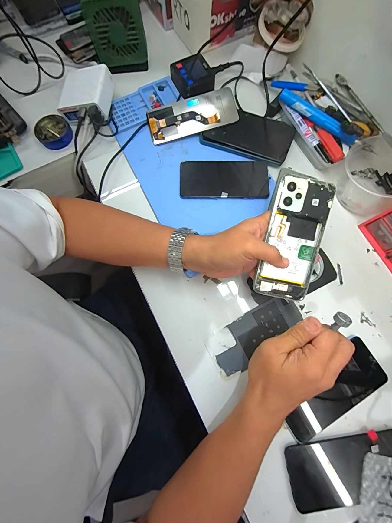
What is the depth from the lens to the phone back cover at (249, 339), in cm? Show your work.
Edge pixels: (213, 360), (298, 308)
Real size across the line of sight ≈ 15.8 cm
Size in the image = √((298 − 213)² + (360 − 308)²) = 100 px
Focal length ≈ 220 px
Depth = focal length × real size / size in the image = 220 × 15.8 / 100 = 34.8 cm
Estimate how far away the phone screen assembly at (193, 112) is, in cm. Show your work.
Edge pixels: (149, 129), (235, 103)
Real size across the line of sight ≈ 16.6 cm
Size in the image = √((235 − 149)² + (129 − 103)²) = 90 px
Depth = focal length × real size / size in the image = 220 × 16.6 / 90 = 40.6 cm
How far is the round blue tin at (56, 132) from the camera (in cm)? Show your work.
Edge pixels: (34, 132), (73, 132)
Real size across the line of sight ≈ 7.4 cm
Size in the image = 73 − 34 = 39 px
Depth = focal length × real size / size in the image = 220 × 7.4 / 39 = 41.7 cm
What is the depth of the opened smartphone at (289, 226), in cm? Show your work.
Edge pixels: (309, 175), (274, 296)
Real size across the line of sight ≈ 17.1 cm
Size in the image = √((309 − 274)² + (296 − 175)²) = 126 px
Depth = focal length × real size / size in the image = 220 × 17.1 / 126 = 29.9 cm
